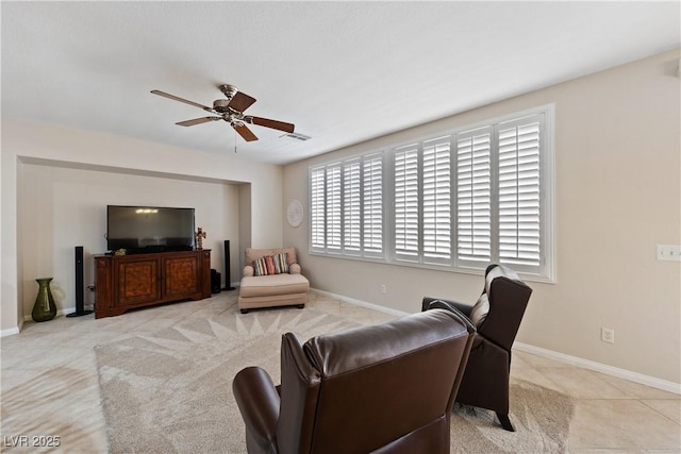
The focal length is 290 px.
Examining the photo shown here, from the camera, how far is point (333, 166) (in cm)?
493

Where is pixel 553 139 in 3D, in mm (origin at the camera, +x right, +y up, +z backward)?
(1986, 812, -2686)

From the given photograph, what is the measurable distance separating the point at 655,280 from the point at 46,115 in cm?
609

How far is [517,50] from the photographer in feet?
6.97

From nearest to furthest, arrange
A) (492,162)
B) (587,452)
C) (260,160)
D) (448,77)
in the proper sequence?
(587,452) < (448,77) < (492,162) < (260,160)

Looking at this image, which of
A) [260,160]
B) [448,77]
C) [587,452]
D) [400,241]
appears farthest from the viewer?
[260,160]

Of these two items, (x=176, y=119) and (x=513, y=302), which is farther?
(x=176, y=119)

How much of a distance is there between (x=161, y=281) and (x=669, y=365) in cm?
574

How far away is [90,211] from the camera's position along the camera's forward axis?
4.38 meters

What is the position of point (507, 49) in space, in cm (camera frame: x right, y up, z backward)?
(122, 130, -211)

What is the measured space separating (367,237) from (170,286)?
3.19m

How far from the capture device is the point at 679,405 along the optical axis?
2.03 metres

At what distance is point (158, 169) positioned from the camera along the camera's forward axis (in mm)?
4383

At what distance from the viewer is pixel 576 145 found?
8.48 feet

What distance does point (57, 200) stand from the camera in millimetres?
4137

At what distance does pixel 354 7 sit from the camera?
1.70 m

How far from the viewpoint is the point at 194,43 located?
78.2 inches

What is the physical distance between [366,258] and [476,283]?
165 centimetres

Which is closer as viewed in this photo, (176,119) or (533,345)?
(533,345)

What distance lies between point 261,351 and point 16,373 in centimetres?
201

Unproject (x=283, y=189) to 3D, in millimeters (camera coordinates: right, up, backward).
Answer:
(-1190, 779, -6031)

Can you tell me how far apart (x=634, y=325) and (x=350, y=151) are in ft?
12.4
